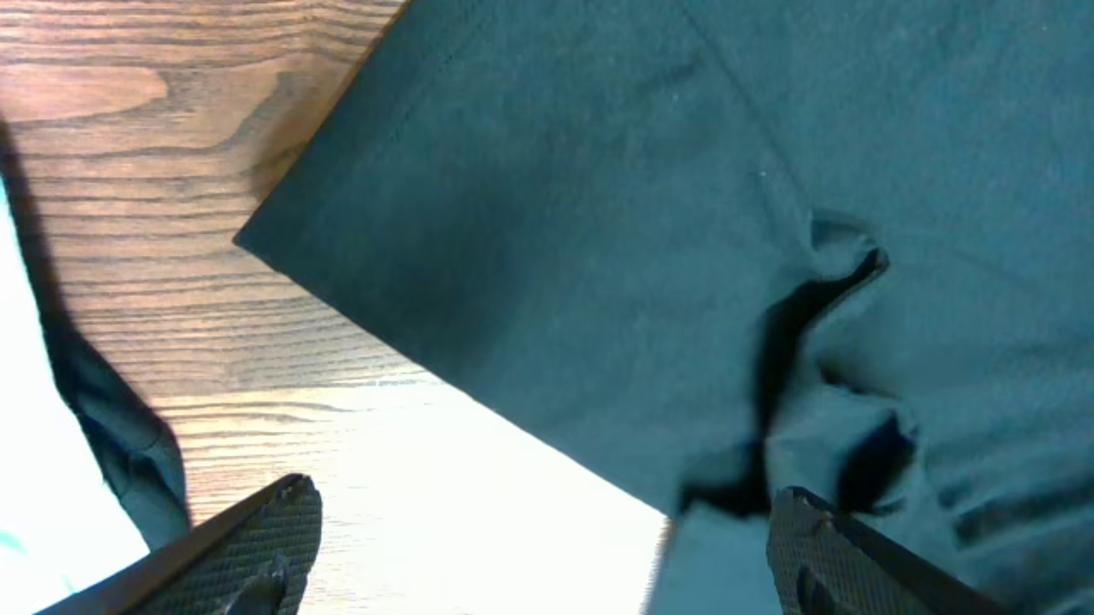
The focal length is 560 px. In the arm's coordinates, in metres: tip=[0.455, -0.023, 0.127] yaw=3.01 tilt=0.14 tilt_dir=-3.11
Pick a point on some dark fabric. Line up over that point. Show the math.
Dark fabric: pixel (705, 219)
Going straight down, the gripper lands at: (499, 250)
Gap right in the picture ~ 0.081 m
Gap up in the picture ~ 0.011 m
Picture right, in the arm's axes = (cos(yaw), sin(yaw)) = (cos(3.01), sin(3.01)) = (-0.991, 0.131)
Picture up, in the arm's axes = (-sin(yaw), cos(yaw)) = (-0.131, -0.991)
Move = gap right * picture right + gap up * picture up = 0.081 * (-0.991, 0.131) + 0.011 * (-0.131, -0.991) = (-0.082, 0.000) m
New position = tip + move = (0.455, -0.023) + (-0.082, 0.000) = (0.373, -0.023) m
Length of the move = sqrt((-0.082)**2 + 0.000**2) = 0.082 m
Already lined up (within 0.02 m)? 0.082 >= 0.02, so no
